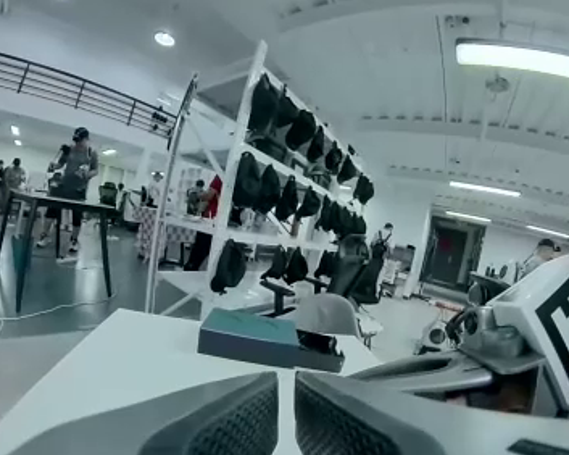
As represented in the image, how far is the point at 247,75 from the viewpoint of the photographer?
1173 millimetres

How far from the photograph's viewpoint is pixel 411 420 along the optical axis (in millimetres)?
55

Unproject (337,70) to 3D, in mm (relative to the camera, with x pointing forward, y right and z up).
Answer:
(2382, 563, 1696)

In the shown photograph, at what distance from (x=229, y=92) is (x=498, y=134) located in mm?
3057

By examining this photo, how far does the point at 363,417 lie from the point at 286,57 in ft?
9.247

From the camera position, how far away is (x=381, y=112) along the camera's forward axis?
3.009 meters

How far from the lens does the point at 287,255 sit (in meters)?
1.529

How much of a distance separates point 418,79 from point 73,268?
399.4 centimetres

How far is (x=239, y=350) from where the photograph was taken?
52.2 cm

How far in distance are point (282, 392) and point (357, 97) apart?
10.588 ft

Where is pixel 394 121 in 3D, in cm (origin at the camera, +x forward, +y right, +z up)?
(304.9, 147.2, 145.2)

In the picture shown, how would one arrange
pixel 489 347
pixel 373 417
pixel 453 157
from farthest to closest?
1. pixel 453 157
2. pixel 489 347
3. pixel 373 417

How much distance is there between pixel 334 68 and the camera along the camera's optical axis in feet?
7.765

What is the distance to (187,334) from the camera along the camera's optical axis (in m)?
0.598

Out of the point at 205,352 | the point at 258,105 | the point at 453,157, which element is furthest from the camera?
the point at 453,157

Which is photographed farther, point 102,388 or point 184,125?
point 184,125

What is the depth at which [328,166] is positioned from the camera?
1818mm

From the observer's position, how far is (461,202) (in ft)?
14.164

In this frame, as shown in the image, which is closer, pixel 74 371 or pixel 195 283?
pixel 74 371

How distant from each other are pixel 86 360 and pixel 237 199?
2.862 feet

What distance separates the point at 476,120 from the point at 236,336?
3.473m

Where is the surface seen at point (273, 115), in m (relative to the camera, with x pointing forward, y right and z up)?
(1.175, -0.056, 0.562)

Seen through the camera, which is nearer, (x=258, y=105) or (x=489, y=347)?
(x=489, y=347)
